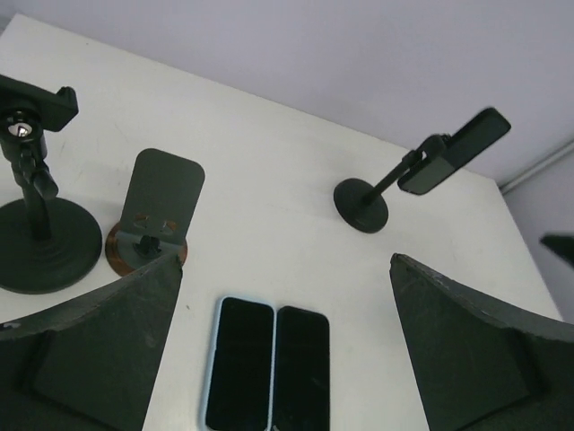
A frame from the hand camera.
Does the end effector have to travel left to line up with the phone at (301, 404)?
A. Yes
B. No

B

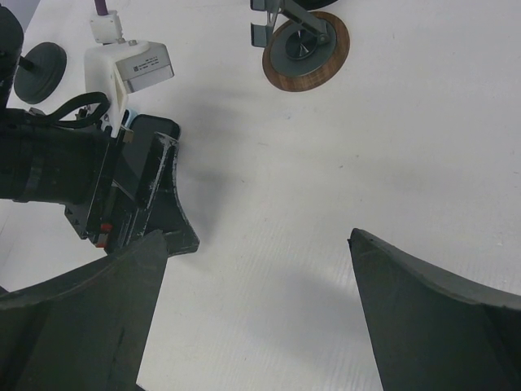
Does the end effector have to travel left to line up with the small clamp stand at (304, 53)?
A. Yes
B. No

B

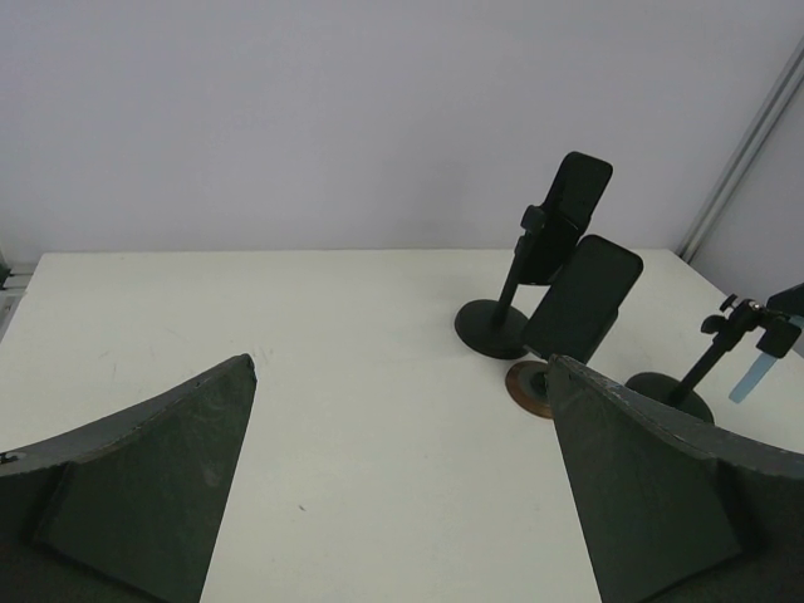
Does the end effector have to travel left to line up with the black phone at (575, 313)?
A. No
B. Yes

A

